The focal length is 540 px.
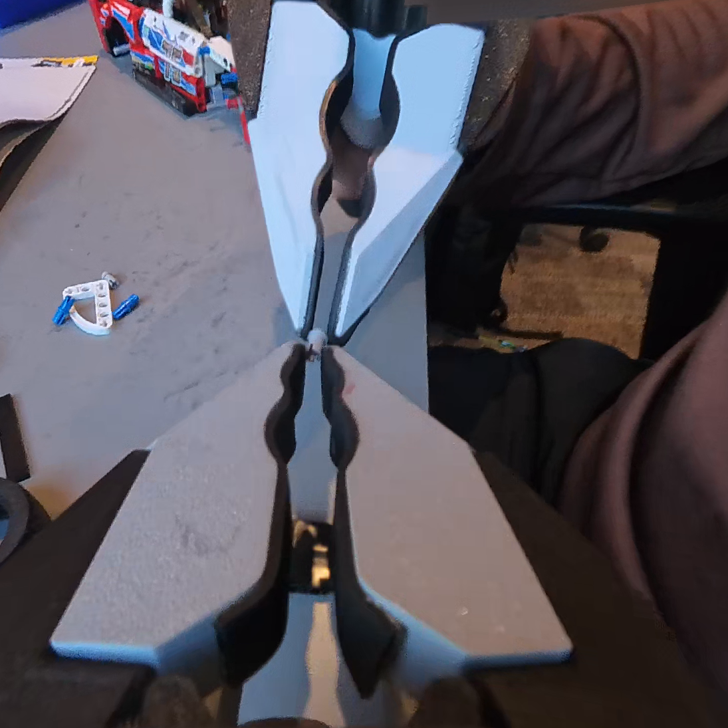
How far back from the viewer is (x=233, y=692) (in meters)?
0.151

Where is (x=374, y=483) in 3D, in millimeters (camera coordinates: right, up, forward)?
(1, -20, 88)

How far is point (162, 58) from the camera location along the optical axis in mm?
435

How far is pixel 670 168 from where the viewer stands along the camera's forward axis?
35.5 centimetres

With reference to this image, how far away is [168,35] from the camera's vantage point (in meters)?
0.421

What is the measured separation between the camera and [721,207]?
349 mm

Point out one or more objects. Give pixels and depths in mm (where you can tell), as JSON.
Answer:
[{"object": "small grey pin", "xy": [316, 338]}, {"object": "grey table", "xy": [120, 205], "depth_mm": 337}]

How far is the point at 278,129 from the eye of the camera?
15.9 centimetres

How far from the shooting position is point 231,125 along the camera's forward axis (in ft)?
1.367

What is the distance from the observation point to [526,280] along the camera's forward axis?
1.403 meters
